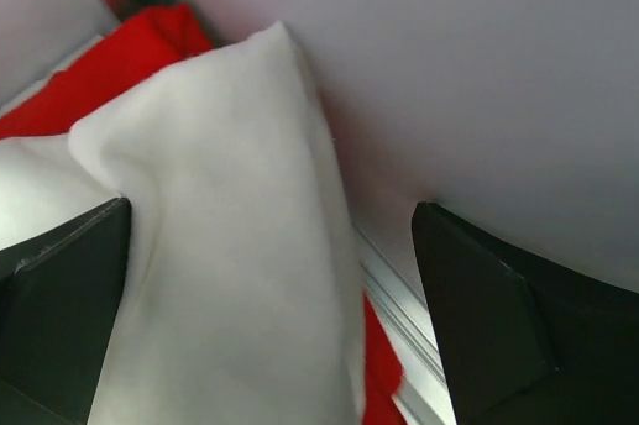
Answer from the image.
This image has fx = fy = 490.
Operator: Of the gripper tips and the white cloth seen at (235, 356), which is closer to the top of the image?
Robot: the gripper tips
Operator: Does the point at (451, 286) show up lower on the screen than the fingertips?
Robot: yes
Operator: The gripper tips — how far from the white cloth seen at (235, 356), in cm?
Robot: approx. 4.2 cm
